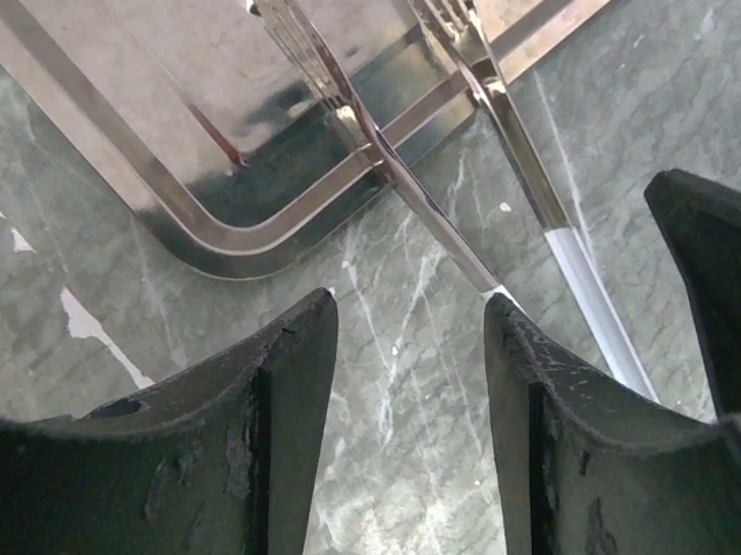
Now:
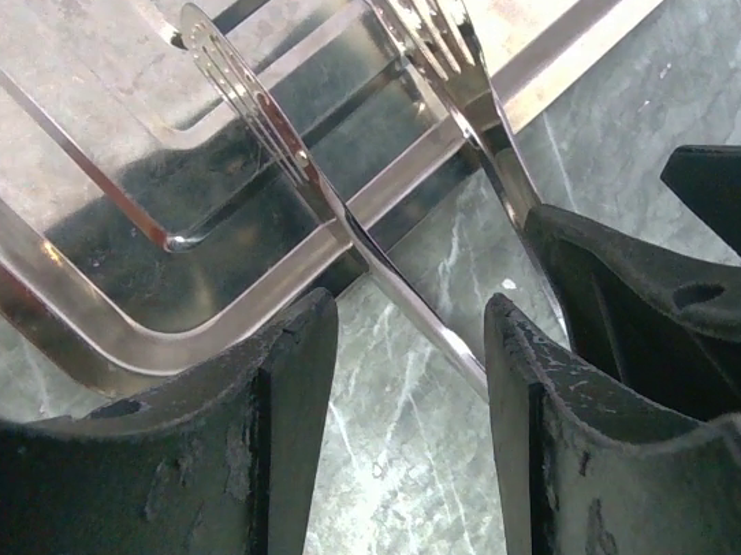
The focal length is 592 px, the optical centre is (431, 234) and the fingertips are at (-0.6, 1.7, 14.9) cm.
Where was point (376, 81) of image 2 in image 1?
[401, 42]
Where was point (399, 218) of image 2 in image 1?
[414, 146]
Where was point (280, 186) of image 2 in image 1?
[326, 119]
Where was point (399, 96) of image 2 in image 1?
[419, 54]
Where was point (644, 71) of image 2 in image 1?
[620, 41]
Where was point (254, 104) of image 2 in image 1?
[306, 58]
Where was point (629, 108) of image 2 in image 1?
[607, 70]
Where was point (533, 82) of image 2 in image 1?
[524, 44]
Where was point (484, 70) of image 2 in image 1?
[484, 37]
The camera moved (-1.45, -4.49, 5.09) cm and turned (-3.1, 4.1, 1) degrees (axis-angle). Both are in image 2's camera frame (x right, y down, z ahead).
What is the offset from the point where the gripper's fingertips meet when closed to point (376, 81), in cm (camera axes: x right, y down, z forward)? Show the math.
In image 1: (401, 42)
Lens distortion: small
Corrected for the turn = (401, 42) rotated by (3.1, -4.1, -1) degrees = (354, 5)
Shift in y = 5 − 81 = -76 px
Pixels from centre = 5 − 234 = -229 px
Depth = (focal length × move down − pixels from centre × move ahead) / shift = (592 × (-4.49) − (-229) × 5.09) / (-76) = (-2658.08 − (-1165.61)) / (-76) = -1492.47 / (-76) = 19.6 cm
Right of the camera = (x − centre x) × depth / focal length = (376 − 431) × 19.6 / 592 = -1.8 cm
Down from the camera = (y − centre y) × depth / focal length = (81 − 234) × 19.6 / 592 = -5.1 cm
Offset = (right, down, depth) − fingertips = (-1.8, -5.1, 19.6) − (-0.6, 1.7, 14.9) = (-1.2, -6.8, 4.7) cm
Between the fingers? no
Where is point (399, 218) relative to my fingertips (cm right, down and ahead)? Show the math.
In image 1: (414, 146)
Lens distortion: small
Corrected for the turn = (414, 146) rotated by (3.1, -4.1, -1) degrees = (369, 113)
Shift in y = 113 − 218 = -105 px
Pixels from centre = 113 − 234 = -121 px
Depth = (focal length × move down − pixels from centre × move ahead) / shift = (592 × (-4.49) − (-121) × 5.09) / (-105) = (-2658.08 − (-615.89)) / (-105) = -2042.19 / (-105) = 19.4 cm
Right of the camera = (x − centre x) × depth / focal length = (399 − 431) × 19.4 / 592 = -1.0 cm
Down from the camera = (y − centre y) × depth / focal length = (218 − 234) × 19.4 / 592 = -0.5 cm
Offset = (right, down, depth) − fingertips = (-1.0, -0.5, 19.4) − (-0.6, 1.7, 14.9) = (-0.4, -2.2, 4.5) cm
Between the fingers? no
